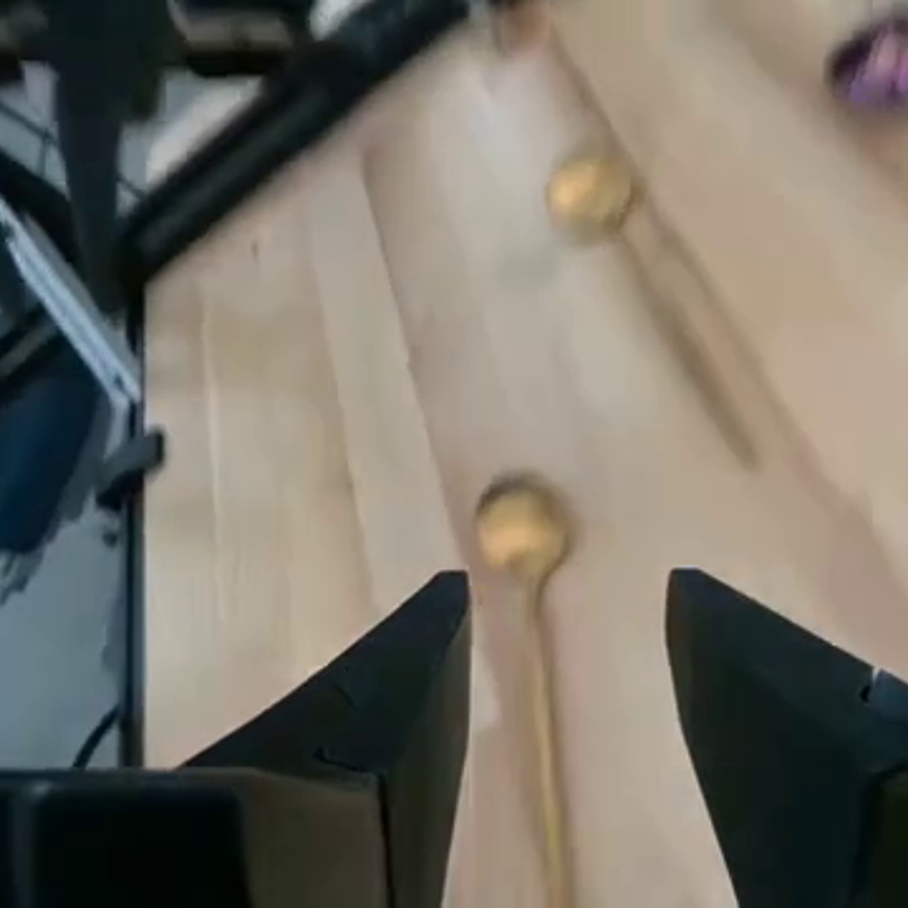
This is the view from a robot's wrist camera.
Query: If a cloth were dragged sideways across the view toward the right, which would be the final one it met, the iridescent spoon located at [904, 64] or the gold spoon located at [523, 518]?
Result: The iridescent spoon
Query: Scanning the photo from left to right, which object comes up first: the iridescent spoon located at [904, 64] or the gold spoon located at [523, 518]?
Result: The gold spoon
Query: If a banner gradually covered the image from the bottom up, which of the gold spoon located at [523, 518] or the iridescent spoon located at [904, 64] would be hidden first?
Result: The gold spoon
